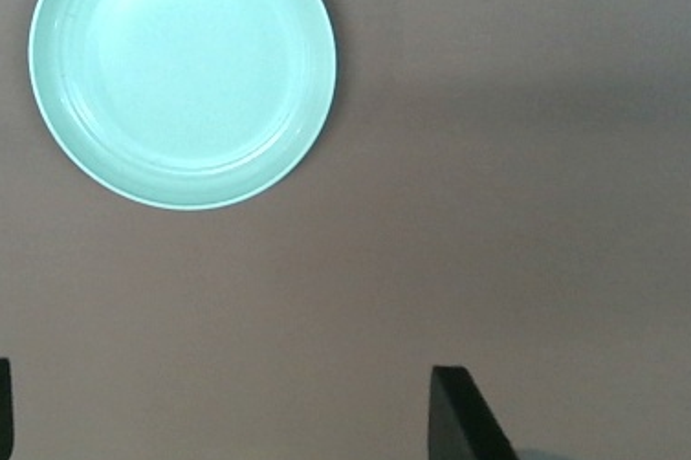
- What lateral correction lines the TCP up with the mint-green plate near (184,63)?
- Left by 0.045 m.
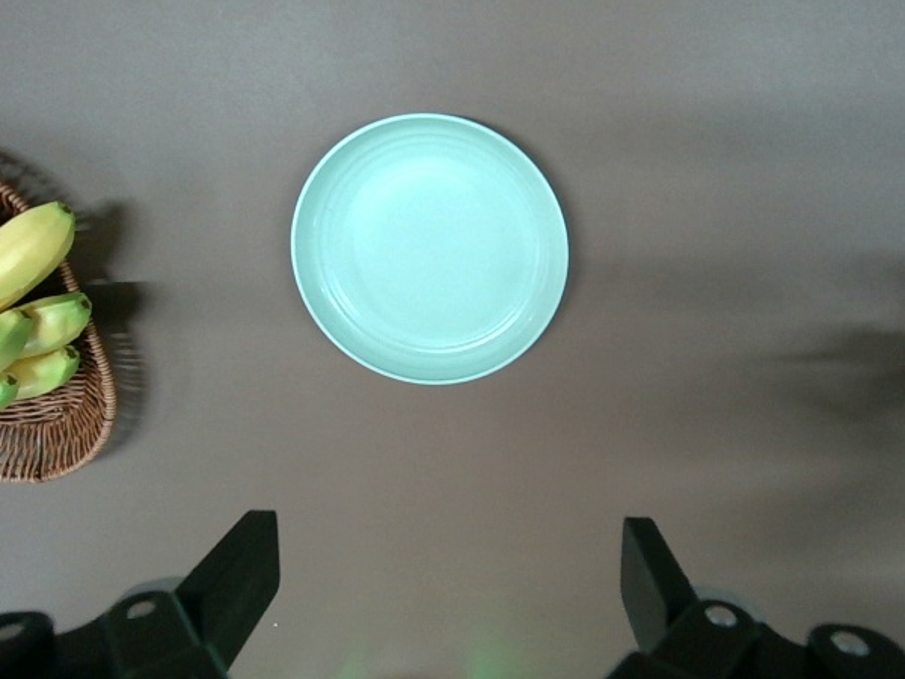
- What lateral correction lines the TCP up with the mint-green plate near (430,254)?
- Left by 0.033 m.
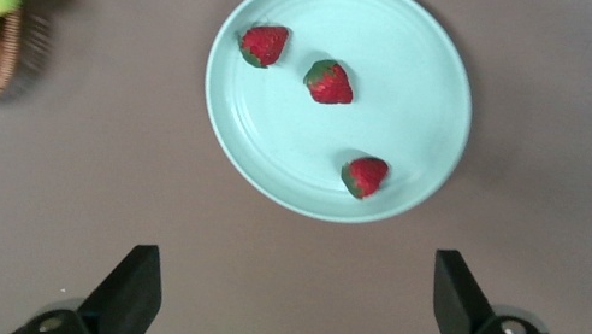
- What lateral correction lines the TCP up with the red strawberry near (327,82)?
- Right by 0.010 m.
